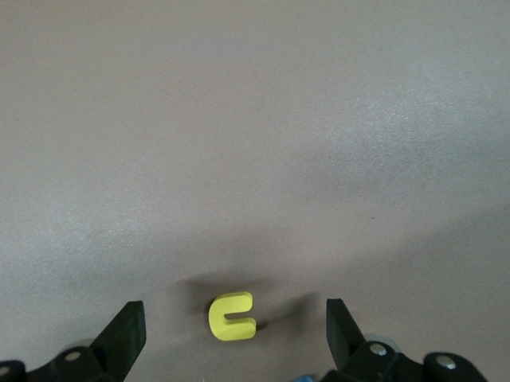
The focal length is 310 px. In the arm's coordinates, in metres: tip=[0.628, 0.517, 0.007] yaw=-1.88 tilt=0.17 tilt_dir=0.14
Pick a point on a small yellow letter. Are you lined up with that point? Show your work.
Small yellow letter: at (225, 329)
Where the gripper would land: (237, 302)
Error right in the image ≈ -0.006 m
Error up in the image ≈ -0.015 m
Image right, in the arm's axes = (cos(yaw), sin(yaw)) = (cos(-1.88), sin(-1.88)) = (-0.304, -0.953)
Image up, in the arm's axes = (-sin(yaw), cos(yaw)) = (0.953, -0.304)
Move = error right * image right + error up * image up = -0.006 * (-0.304, -0.953) + (-0.015) * (0.953, -0.304) = (-0.012, 0.010) m
New position = tip + move = (0.628, 0.517) + (-0.012, 0.010) = (0.616, 0.527) m
Length of the move = sqrt((-0.012)^2 + 0.010^2) = 0.016 m
Lined up (within 0.02 m)? 0.016 < 0.02, so yes
